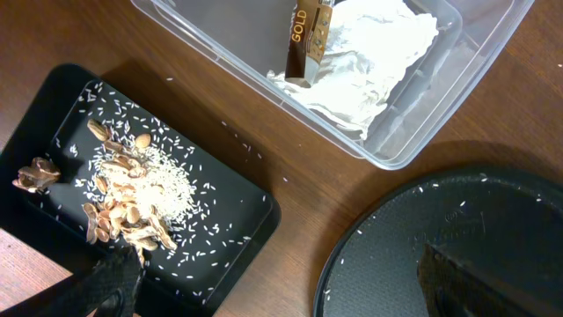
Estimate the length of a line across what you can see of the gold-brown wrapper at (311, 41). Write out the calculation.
Real size ≈ 3.6 cm
Edge pixels: (290, 38), (326, 44)
Size in the image = √((326 − 290)² + (44 − 38)²) = 36 px
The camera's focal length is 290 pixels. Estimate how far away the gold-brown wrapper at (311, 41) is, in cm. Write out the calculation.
Depth = focal length × real size ÷ size in the image = 290 × 3.6 ÷ 36 = 29.0 cm
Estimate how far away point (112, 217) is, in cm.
32.5
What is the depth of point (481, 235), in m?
0.33
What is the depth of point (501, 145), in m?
0.33
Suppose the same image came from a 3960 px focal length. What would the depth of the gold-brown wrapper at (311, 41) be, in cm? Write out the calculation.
Depth = focal length × real size ÷ size in the image = 3960 × 3.6 ÷ 36 = 396.0 cm
